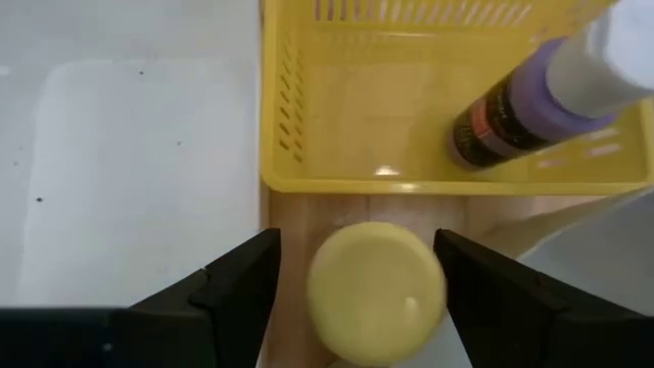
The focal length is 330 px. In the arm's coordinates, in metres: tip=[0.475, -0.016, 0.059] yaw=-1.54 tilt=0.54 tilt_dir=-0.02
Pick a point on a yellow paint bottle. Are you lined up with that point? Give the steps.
Yellow paint bottle: pixel (376, 291)
Where the gripper would land: (359, 242)
Offset right in the picture: about -0.001 m
Offset up in the picture: about -0.011 m
Picture right, in the arm's axes = (cos(yaw), sin(yaw)) = (cos(-1.54), sin(-1.54)) = (0.031, -1.000)
Picture up, in the arm's axes = (-sin(yaw), cos(yaw)) = (1.000, 0.031)
Move = offset right * picture right + offset up * picture up = -0.001 * (0.031, -1.000) + (-0.011) * (1.000, 0.031) = (-0.011, 0.001) m
New position = tip + move = (0.475, -0.016) + (-0.011, 0.001) = (0.464, -0.015) m
Distance to move = sqrt((-0.011)^2 + 0.001^2) = 0.011 m
Lined up (within 0.02 m)? 0.011 < 0.02, so yes
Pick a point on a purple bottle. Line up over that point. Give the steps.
Purple bottle: pixel (531, 102)
Where the gripper would land: (359, 242)
Offset right in the picture: about 0.057 m
Offset up in the picture: about 0.047 m
Picture right, in the arm's axes = (cos(yaw), sin(yaw)) = (cos(-1.54), sin(-1.54)) = (0.031, -1.000)
Picture up, in the arm's axes = (-sin(yaw), cos(yaw)) = (1.000, 0.031)
Move = offset right * picture right + offset up * picture up = 0.057 * (0.031, -1.000) + 0.047 * (1.000, 0.031) = (0.049, -0.056) m
New position = tip + move = (0.475, -0.016) + (0.049, -0.056) = (0.524, -0.072) m
Distance to move = sqrt(0.049^2 + (-0.056)^2) = 0.074 m
Lined up before the move (within 0.02 m)? 0.074 >= 0.02, so no
